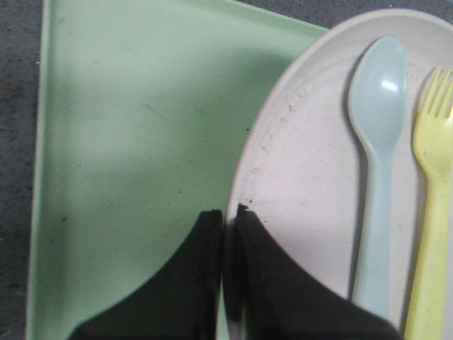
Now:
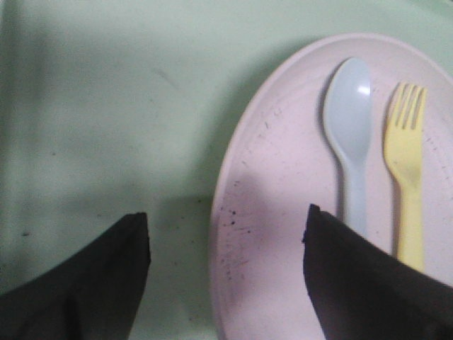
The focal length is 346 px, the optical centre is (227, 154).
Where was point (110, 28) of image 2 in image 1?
[110, 78]
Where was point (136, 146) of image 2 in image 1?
[134, 157]
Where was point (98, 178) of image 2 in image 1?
[109, 181]
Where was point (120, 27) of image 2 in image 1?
[116, 77]
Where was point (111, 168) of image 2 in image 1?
[118, 173]
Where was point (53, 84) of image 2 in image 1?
[75, 119]
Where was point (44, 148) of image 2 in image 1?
[73, 162]
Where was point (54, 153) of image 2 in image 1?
[79, 165]
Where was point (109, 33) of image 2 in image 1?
[109, 82]
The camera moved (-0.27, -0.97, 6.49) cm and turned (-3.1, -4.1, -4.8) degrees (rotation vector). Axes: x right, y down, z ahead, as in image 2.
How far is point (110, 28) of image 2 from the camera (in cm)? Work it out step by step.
In image 1: (110, 78)
Lens distortion: small
Without the rotation = (110, 78) rotated by (3.1, 4.1, 4.8) degrees = (143, 51)
Disparity in x = 143 - 110 = 33 px
Pixels from centre = 143 - 227 = -84 px
Depth = (focal length * move right - pixels from centre * move ahead) / disparity = (346 * (-0.27) - (-84) * 6.49) / 33 = (-93.42 - (-545.16)) / 33 = 451.74 / 33 = 13.7 cm
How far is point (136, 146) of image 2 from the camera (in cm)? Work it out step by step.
In image 1: (134, 157)
Lens distortion: small
Without the rotation = (134, 157) rotated by (3.1, 4.1, 4.8) degrees = (161, 132)
Disparity in x = 161 - 136 = 25 px
Pixels from centre = 161 - 227 = -66 px
Depth = (focal length * move right - pixels from centre * move ahead) / disparity = (346 * (-0.27) - (-66) * 6.49) / 25 = (-93.42 - (-428.34)) / 25 = 334.92 / 25 = 13.4 cm
